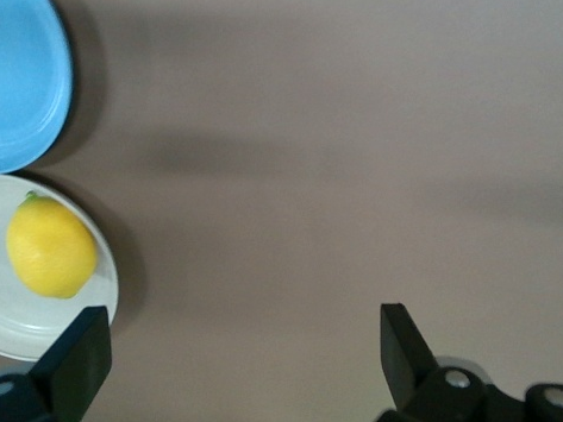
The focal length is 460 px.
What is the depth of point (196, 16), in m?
0.325
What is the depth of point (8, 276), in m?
0.435
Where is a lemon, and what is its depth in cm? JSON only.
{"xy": [50, 245], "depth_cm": 36.1}
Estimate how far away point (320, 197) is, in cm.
36.1
